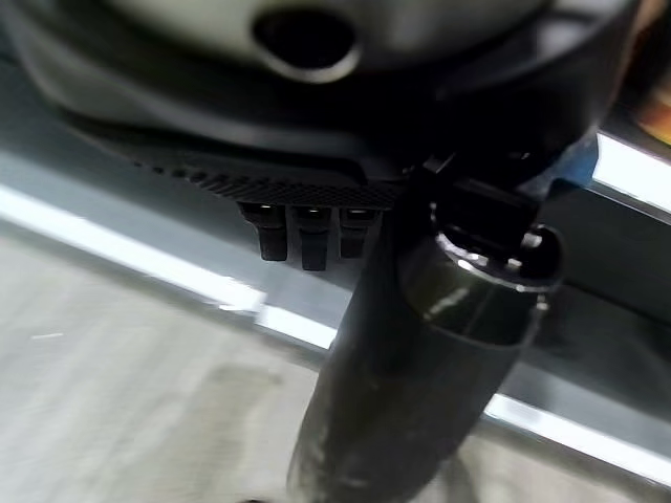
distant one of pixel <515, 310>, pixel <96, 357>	Pixel <96, 357>
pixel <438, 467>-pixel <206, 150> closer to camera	Pixel <206, 150>
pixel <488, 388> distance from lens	7.5 cm
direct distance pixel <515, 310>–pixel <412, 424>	4.1 cm
